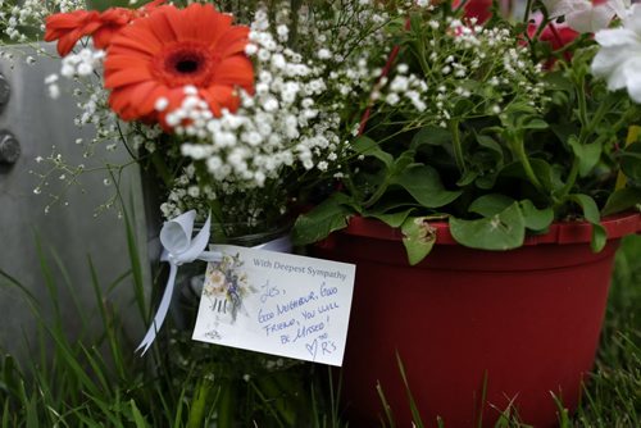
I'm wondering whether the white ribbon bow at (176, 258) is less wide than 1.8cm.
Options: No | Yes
No
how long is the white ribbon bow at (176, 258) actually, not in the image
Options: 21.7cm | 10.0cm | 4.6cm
10.0cm
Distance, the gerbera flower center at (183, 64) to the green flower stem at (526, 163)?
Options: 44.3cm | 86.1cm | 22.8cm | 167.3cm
22.8cm
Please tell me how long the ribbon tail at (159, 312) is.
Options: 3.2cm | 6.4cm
6.4cm
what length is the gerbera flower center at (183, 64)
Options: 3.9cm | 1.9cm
3.9cm
